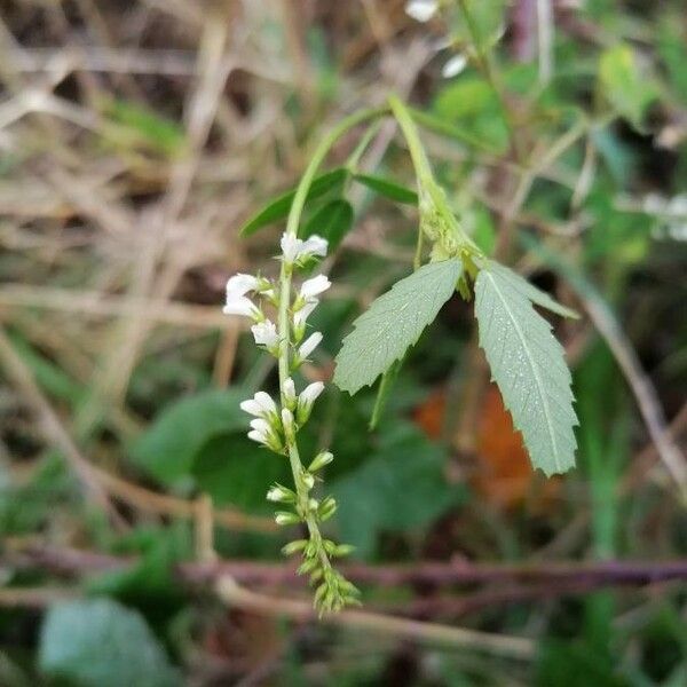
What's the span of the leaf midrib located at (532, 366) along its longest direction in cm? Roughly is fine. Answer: It measures roughly 2 cm.
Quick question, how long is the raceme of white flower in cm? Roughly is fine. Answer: Somewhere around 4 cm.
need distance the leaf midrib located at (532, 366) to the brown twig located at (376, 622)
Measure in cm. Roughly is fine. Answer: Just about 11 cm.
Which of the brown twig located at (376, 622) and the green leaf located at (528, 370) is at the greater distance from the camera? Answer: That would be the brown twig.
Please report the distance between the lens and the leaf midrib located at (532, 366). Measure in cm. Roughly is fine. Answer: Depth: 17 cm.
